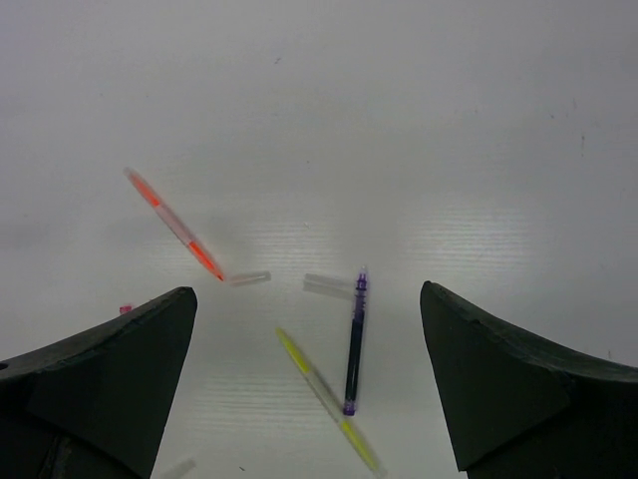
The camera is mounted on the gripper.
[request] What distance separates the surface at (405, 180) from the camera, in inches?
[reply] approx. 12.9 inches
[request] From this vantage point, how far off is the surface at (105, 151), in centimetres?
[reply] approx. 38.1 centimetres
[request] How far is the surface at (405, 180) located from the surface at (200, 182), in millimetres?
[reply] approx. 183 millimetres
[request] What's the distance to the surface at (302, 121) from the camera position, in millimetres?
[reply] approx. 348 millimetres
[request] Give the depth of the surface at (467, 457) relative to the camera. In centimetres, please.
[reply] approx. 10.4 centimetres
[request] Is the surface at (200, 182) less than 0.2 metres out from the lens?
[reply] no
